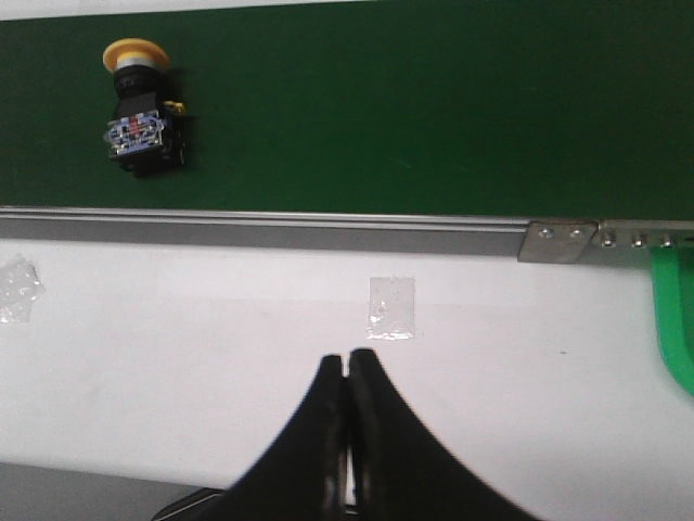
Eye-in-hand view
nearer of the surface at 69,270 and the surface at 378,370 = the surface at 378,370
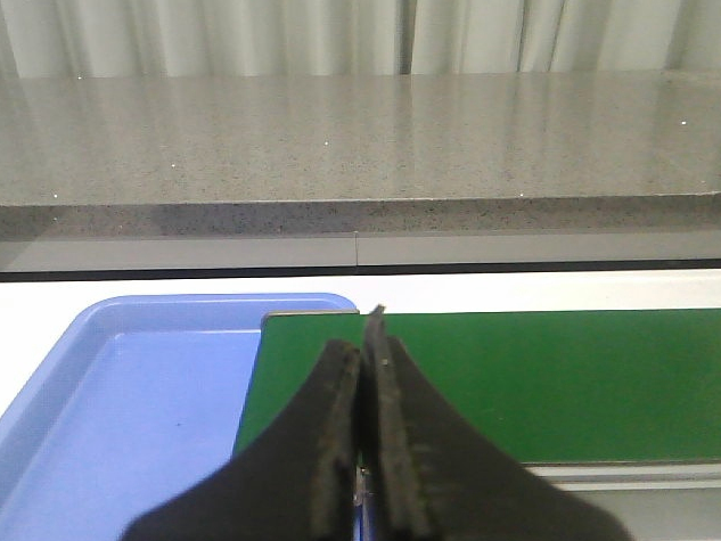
nearer of the surface at 699,42 and the surface at 104,272 = the surface at 104,272
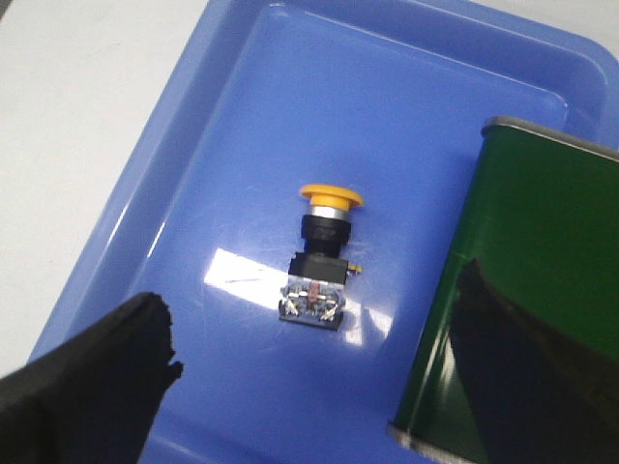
nearer of the surface at 440,107 and the surface at 445,391 = the surface at 445,391
